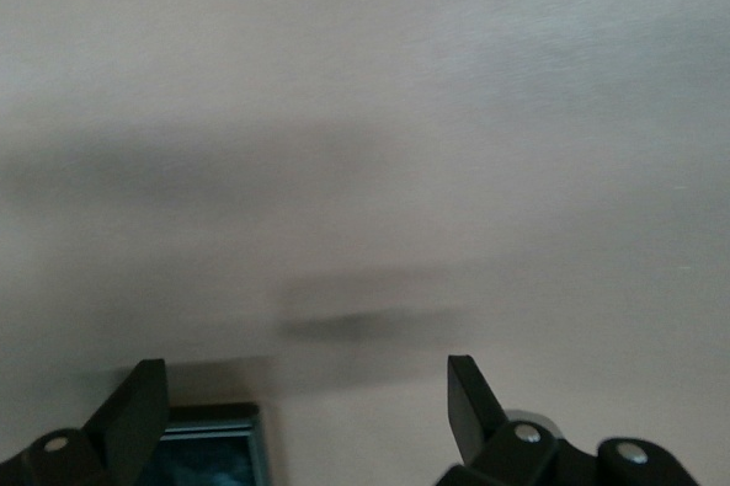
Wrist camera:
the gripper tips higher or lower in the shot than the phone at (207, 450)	higher
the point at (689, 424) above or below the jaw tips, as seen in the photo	below
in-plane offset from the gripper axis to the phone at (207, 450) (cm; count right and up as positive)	(-4.4, -5.1)
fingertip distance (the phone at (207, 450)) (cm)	7.2
